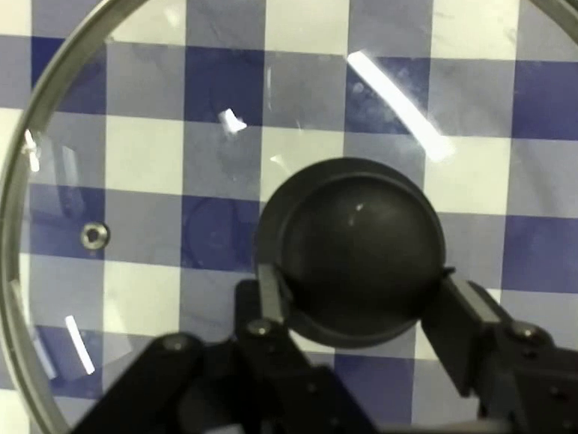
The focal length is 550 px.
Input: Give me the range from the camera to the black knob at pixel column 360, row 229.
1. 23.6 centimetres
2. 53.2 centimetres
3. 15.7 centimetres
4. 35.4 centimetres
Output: 3
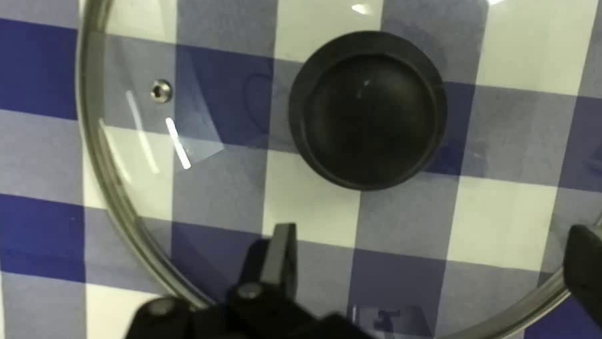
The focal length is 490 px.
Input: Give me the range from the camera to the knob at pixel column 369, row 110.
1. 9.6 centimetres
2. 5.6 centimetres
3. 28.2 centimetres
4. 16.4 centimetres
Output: 4
